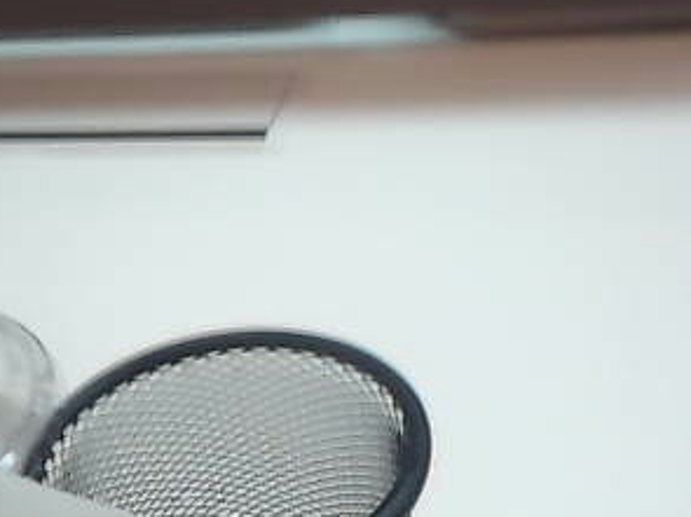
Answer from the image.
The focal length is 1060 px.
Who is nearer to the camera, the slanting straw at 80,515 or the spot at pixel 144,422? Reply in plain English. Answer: Looking at the slanting straw at 80,515 and the spot at pixel 144,422, what sits nearer the lens is the slanting straw at 80,515.
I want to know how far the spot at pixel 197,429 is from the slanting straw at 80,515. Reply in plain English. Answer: A string stretched from the spot at pixel 197,429 to the slanting straw at 80,515 would measure 2.2 inches.
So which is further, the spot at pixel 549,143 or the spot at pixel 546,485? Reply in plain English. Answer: Of the two, the spot at pixel 549,143 and the spot at pixel 546,485, the farther is the spot at pixel 549,143.
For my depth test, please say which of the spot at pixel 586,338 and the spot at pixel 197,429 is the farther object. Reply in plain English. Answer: Checking the spot at pixel 586,338 against the spot at pixel 197,429, the farther from the camera turns out to be the spot at pixel 586,338.
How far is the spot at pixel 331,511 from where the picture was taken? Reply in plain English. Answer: From the lens, the spot at pixel 331,511 is about 10.2 inches away.
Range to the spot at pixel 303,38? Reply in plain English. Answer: From the look of it, the spot at pixel 303,38 is 29.8 inches from the camera.
